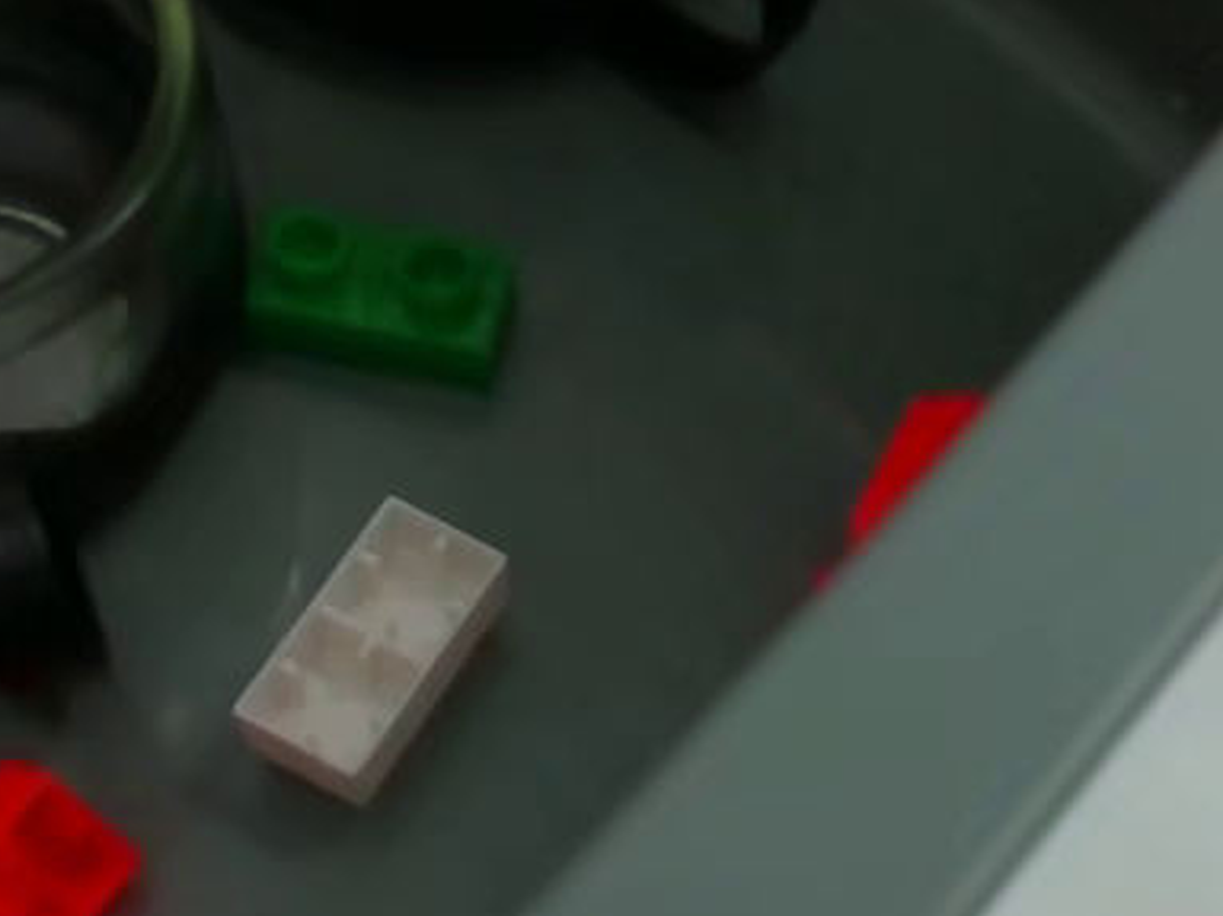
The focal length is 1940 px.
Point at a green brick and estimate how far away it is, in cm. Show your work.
Pixel: (381, 292)
Edges: (251, 272), (508, 322)
Apparent span = √((508 - 251)² + (322 - 272)²) = 262 px
Physical span ≈ 3.2 cm
Distance = focal length × physical span / apparent span = 1940 × 3.2 / 262 = 23.7 cm
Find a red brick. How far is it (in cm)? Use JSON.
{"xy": [27, 863], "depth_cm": 20.4}
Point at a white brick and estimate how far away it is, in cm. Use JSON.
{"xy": [375, 649], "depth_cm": 21.8}
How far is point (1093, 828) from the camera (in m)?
0.23
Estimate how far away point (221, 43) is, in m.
0.26
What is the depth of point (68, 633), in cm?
19.7
